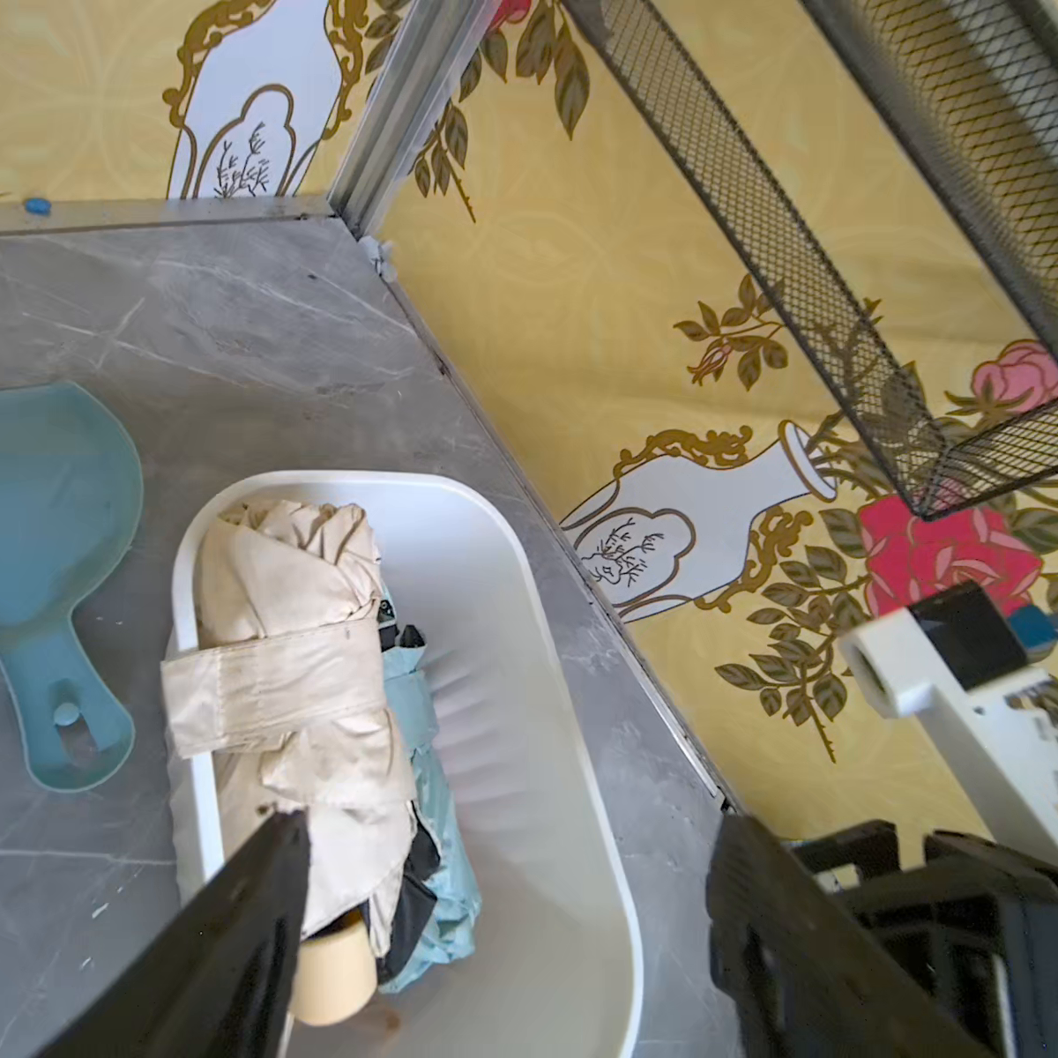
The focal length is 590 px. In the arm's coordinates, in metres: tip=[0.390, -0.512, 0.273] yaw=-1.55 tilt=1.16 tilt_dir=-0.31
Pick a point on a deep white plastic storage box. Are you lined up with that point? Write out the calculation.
Deep white plastic storage box: at (504, 733)
Spot straight below the gripper: (168, 902)
Error right in the image ≈ 0.128 m
Error up in the image ≈ 0.070 m
Image right, in the arm's axes = (cos(yaw), sin(yaw)) = (cos(-1.55), sin(-1.55)) = (0.021, -1.000)
Image up, in the arm's axes = (-sin(yaw), cos(yaw)) = (1.000, 0.021)
Move = error right * image right + error up * image up = 0.128 * (0.021, -1.000) + 0.070 * (1.000, 0.021) = (0.073, -0.127) m
Target = tip + move = (0.390, -0.512) + (0.073, -0.127) = (0.463, -0.639) m
Distance to move = sqrt(0.073^2 + (-0.127)^2) = 0.146 m
Lined up (within 0.02 m)? 0.146 >= 0.02, so no
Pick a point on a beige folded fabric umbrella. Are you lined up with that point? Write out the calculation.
Beige folded fabric umbrella: at (293, 659)
Spot straight below the gripper: (168, 902)
Error right in the image ≈ -0.008 m (as if seen from straight overhead; perspective puts the point's pixel right of the landing spot)
Error up in the image ≈ 0.061 m
Image right, in the arm's axes = (cos(yaw), sin(yaw)) = (cos(-1.55), sin(-1.55)) = (0.021, -1.000)
Image up, in the arm's axes = (-sin(yaw), cos(yaw)) = (1.000, 0.021)
Move = error right * image right + error up * image up = -0.008 * (0.021, -1.000) + 0.061 * (1.000, 0.021) = (0.061, 0.009) m
Target = tip + move = (0.390, -0.512) + (0.061, 0.009) = (0.451, -0.503) m
Distance to move = sqrt(0.061^2 + 0.009^2) = 0.062 m
Lined up (within 0.02 m)? 0.062 >= 0.02, so no
